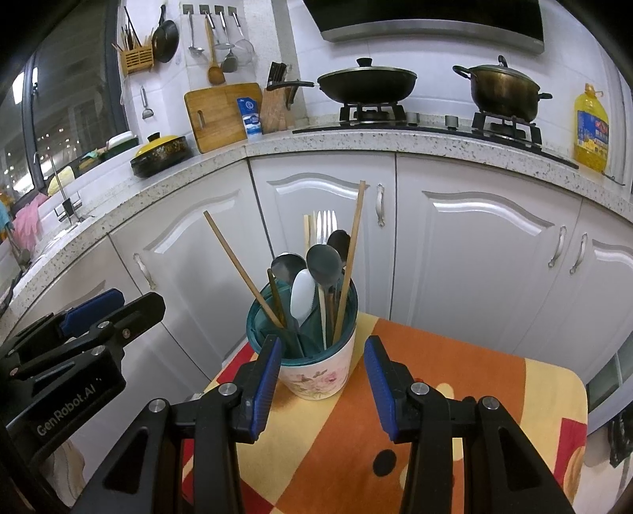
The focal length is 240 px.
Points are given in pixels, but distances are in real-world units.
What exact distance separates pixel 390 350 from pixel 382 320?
0.06m

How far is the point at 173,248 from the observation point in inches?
21.45

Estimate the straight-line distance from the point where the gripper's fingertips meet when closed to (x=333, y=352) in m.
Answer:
0.10

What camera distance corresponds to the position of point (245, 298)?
838mm

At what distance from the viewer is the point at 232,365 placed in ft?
1.16

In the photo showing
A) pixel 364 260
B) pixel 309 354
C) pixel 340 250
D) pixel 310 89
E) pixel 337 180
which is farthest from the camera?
pixel 310 89

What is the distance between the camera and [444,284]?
58.7cm

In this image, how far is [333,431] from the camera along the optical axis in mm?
257

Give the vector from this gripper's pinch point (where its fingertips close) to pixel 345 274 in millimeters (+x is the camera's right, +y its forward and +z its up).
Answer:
(27, 119, 43)

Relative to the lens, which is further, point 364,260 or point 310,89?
point 310,89

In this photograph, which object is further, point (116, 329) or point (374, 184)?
point (374, 184)

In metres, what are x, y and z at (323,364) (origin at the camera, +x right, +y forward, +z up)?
(0.004, 0.221, -0.079)

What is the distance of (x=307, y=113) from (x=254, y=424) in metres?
1.29

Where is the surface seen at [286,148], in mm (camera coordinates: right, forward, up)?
(-82, 557, 341)

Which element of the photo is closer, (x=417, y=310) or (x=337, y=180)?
(x=337, y=180)

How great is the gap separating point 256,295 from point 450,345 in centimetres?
28.8

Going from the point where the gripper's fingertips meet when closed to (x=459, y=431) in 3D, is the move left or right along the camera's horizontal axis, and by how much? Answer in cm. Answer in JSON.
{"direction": "right", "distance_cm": 4.8}

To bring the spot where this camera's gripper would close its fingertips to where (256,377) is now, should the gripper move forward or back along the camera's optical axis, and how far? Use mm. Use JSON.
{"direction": "back", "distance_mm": 42}

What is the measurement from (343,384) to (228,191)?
609 millimetres

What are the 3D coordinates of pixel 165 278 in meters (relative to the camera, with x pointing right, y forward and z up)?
(-0.396, 0.545, 0.006)

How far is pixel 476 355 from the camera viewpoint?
0.30 m

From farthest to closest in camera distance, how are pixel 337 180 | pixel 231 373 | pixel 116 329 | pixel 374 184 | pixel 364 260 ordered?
pixel 364 260, pixel 337 180, pixel 374 184, pixel 231 373, pixel 116 329

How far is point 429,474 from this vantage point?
0.04 meters

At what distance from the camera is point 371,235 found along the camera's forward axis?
625mm

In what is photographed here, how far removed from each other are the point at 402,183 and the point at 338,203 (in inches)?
7.21

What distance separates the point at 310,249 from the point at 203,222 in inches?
19.43

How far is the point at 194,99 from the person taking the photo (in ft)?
2.13
